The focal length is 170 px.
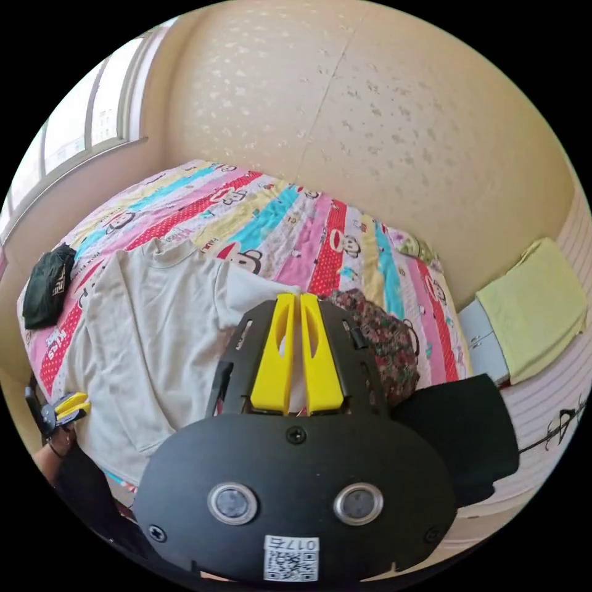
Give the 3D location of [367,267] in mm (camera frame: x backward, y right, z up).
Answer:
(-760, 339, 166)

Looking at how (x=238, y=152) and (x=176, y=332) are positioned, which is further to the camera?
(x=238, y=152)

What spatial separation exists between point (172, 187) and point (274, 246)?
0.844 m

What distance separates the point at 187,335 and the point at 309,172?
129.1 cm

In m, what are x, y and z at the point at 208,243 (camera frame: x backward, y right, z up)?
(-0.552, -0.313, 0.213)

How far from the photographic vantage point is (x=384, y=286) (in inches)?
28.35

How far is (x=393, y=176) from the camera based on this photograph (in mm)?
886

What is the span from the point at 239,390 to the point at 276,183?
1326mm

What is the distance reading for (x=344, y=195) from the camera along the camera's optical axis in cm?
110.9

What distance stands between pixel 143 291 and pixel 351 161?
135.7 cm

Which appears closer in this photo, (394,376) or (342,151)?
(394,376)

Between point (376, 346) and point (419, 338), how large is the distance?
0.406 meters

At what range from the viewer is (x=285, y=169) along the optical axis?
1.077 m

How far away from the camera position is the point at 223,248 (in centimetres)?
56.0

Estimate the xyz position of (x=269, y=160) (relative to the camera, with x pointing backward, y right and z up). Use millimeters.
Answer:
(-1041, -199, 1085)

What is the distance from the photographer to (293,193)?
3.336ft

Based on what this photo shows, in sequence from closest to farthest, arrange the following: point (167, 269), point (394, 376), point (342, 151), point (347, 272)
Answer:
point (394, 376)
point (167, 269)
point (347, 272)
point (342, 151)

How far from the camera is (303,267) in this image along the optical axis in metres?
0.638

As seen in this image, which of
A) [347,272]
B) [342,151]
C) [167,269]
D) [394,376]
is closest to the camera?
[394,376]

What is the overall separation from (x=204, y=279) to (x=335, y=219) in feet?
2.717

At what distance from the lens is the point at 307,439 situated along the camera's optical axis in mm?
43

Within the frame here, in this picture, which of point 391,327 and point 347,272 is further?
point 347,272

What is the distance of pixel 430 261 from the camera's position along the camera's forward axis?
0.986 metres
